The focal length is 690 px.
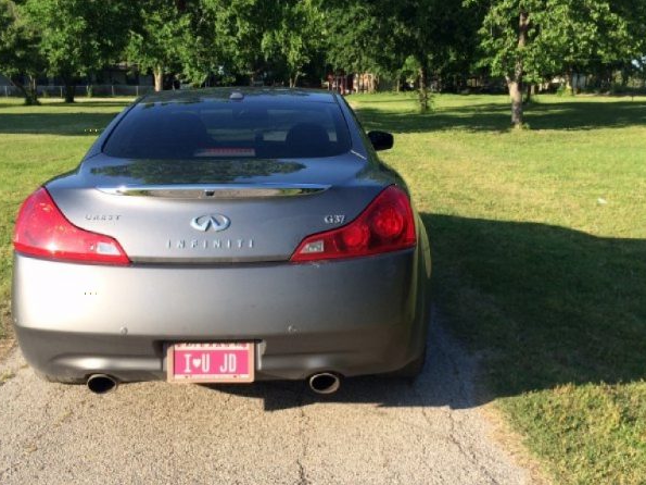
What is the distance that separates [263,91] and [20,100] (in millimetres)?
70612

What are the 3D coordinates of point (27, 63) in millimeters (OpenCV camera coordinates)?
(-23299, -14090, 53970)

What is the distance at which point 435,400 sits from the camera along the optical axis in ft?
12.2

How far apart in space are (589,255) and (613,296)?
133cm

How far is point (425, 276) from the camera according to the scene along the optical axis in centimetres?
348

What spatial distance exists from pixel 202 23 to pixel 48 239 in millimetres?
25001

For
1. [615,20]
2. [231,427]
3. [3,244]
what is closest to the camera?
[231,427]

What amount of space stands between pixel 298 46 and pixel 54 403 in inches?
998

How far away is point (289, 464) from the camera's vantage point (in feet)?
10.1

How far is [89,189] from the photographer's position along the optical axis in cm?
311

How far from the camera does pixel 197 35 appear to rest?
85.5ft

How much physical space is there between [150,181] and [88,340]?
0.76 meters

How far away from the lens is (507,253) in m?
6.79

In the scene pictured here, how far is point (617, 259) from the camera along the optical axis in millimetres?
6585

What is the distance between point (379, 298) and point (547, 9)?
2214 cm

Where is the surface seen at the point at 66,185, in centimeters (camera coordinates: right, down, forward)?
(-120, -27, 321)

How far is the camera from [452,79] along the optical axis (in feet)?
134

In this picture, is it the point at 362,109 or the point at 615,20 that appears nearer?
the point at 615,20

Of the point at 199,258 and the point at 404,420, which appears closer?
the point at 199,258

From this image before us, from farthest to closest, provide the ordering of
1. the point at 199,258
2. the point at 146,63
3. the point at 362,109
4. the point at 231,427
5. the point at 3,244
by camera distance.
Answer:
1. the point at 362,109
2. the point at 146,63
3. the point at 3,244
4. the point at 231,427
5. the point at 199,258

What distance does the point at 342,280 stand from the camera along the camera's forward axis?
118 inches

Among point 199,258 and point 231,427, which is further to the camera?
point 231,427

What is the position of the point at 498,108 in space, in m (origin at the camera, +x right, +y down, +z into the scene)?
(10.56, -8.07, 42.05)
